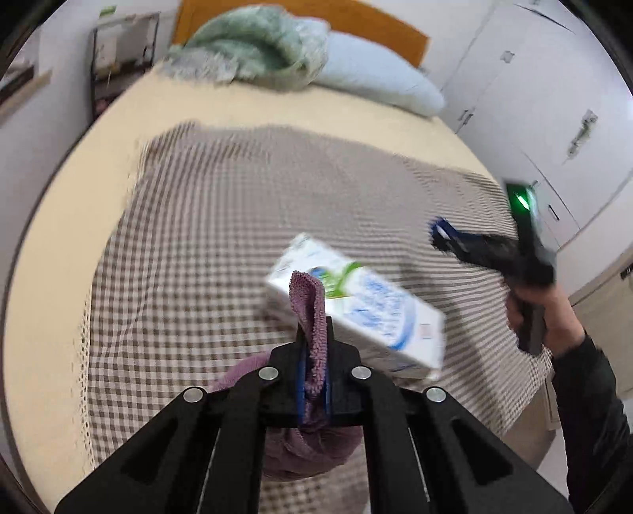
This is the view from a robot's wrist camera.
Depth of the spot at 217,318 from the viewer?
Answer:
About 238 mm.
What's the distance to the spot at 484,321 from the camera position?
Answer:
About 375 mm.
Report the depth value at the spot at 414,310.
Answer:
About 237 mm.
Please tell me whether the spot at 105,222 or the spot at 192,361 is farther from the camera.
Answer:
The spot at 105,222.
I want to know how far the spot at 200,229 is from the camera.
Answer:
About 286 mm.
Find the depth of the spot at 209,347.
Answer:
About 219 mm.
